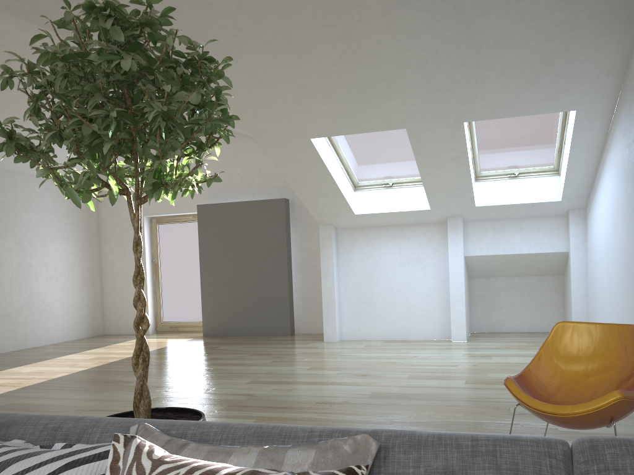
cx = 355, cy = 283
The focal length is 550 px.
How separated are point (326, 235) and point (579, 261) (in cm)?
345

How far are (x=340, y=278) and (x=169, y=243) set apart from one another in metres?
3.78

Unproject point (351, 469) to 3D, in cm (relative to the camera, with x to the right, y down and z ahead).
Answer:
(-1, 34, 101)

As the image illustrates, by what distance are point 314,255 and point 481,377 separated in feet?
15.1

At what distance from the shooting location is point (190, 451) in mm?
1222

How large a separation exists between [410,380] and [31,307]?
6.75 metres

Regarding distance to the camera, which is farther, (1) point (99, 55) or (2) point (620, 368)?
(2) point (620, 368)

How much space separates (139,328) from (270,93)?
3.88 meters

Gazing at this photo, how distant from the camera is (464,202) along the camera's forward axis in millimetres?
7102

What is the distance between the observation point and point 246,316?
9149 millimetres

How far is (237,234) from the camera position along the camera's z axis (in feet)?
30.0

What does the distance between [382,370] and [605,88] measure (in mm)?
3378

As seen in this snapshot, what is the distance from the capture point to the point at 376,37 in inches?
177

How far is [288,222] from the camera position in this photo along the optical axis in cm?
900

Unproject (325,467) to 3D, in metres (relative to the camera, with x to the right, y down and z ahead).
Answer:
(-0.06, 0.38, 1.14)

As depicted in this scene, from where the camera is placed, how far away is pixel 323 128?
5.76m

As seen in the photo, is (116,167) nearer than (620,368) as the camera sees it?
Yes

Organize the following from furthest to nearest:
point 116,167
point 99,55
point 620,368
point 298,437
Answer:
point 620,368 > point 116,167 > point 99,55 > point 298,437

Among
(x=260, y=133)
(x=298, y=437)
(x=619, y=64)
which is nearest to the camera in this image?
(x=298, y=437)

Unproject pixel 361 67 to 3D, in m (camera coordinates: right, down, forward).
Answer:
(0.06, -1.91, 4.86)

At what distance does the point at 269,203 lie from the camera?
8.96 metres

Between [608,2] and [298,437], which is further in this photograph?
[608,2]

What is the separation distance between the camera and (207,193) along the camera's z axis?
9.60m
